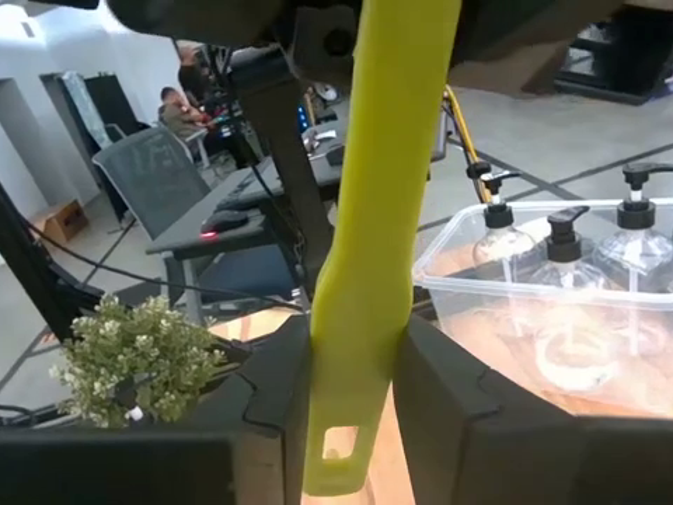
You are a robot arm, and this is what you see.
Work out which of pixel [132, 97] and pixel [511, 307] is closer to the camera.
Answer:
pixel [511, 307]
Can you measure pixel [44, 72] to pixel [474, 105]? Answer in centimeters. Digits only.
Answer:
504.0
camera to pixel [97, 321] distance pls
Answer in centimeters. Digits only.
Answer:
48.6
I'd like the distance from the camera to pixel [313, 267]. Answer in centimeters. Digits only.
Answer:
59.7
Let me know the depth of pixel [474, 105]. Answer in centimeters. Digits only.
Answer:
514.2
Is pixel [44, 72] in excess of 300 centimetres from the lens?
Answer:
Yes
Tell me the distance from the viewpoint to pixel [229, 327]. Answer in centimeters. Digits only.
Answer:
81.3
